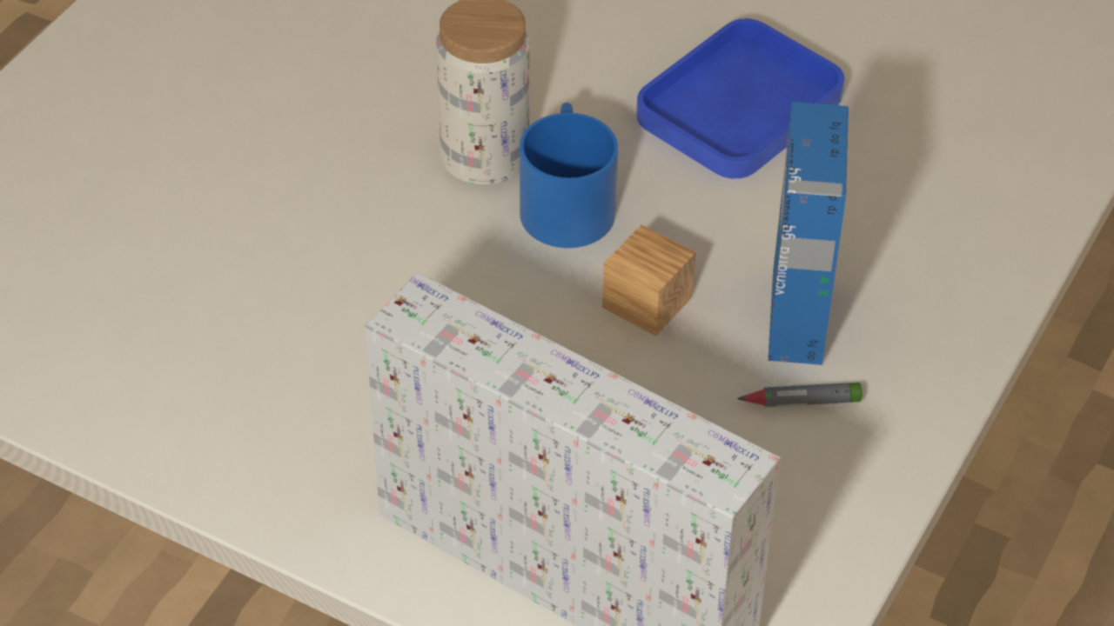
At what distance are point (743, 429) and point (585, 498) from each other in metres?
0.27

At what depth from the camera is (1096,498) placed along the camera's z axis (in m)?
2.85

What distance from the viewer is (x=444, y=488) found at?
1.65 m

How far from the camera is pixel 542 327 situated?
185.6 centimetres

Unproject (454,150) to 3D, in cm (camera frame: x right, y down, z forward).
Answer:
(-8.4, -13.3, 193.7)

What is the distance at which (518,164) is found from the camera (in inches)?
76.98

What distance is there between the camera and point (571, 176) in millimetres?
1959

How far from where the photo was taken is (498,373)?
5.073ft

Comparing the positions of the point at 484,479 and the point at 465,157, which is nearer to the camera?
the point at 484,479

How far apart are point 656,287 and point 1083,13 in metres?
0.56

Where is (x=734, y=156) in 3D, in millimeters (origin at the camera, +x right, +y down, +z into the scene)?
(149, -132, 1984)

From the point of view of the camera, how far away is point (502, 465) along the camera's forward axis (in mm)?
1586

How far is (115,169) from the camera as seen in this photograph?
6.465ft

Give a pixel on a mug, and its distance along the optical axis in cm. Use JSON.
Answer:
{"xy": [562, 199], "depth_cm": 187.3}

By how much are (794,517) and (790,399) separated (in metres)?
0.10

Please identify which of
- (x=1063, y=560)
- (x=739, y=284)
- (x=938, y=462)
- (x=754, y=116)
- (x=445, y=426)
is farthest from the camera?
(x=1063, y=560)

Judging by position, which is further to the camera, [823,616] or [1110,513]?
[1110,513]

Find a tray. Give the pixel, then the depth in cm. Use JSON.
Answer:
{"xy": [736, 96], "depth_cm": 203.4}

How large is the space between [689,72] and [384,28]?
0.902 feet
